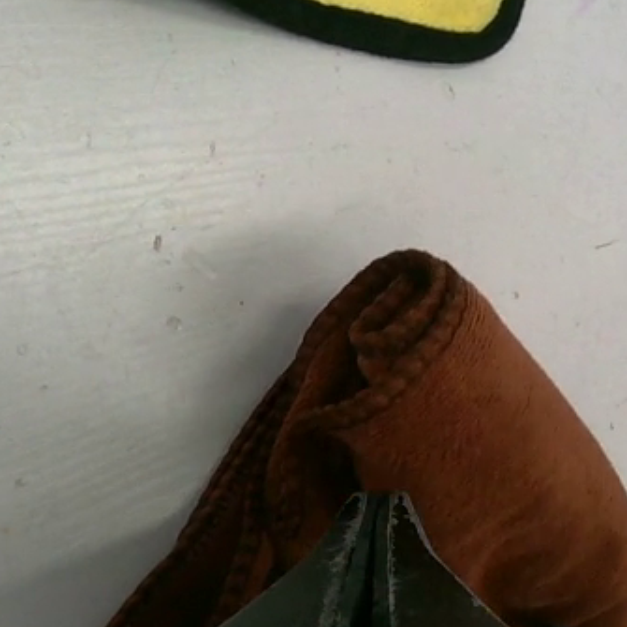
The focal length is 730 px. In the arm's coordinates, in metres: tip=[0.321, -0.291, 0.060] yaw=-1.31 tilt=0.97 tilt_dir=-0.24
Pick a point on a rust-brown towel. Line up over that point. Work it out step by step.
Rust-brown towel: pixel (412, 393)
Going straight down, the gripper lands at: (335, 487)
Gap right in the image ≈ 0.006 m
Gap up in the image ≈ 0.021 m
Image right, in the arm's axes = (cos(yaw), sin(yaw)) = (cos(-1.31), sin(-1.31)) = (0.258, -0.966)
Image up, in the arm's axes = (-sin(yaw), cos(yaw)) = (0.966, 0.258)
Move = gap right * image right + gap up * image up = 0.006 * (0.258, -0.966) + 0.021 * (0.966, 0.258) = (0.022, 0.000) m
Goal = tip + move = (0.321, -0.291) + (0.022, 0.000) = (0.343, -0.291) m
Distance to move = sqrt(0.022^2 + 0.000^2) = 0.022 m
Already lined up (within 0.02 m)? 0.022 >= 0.02, so no
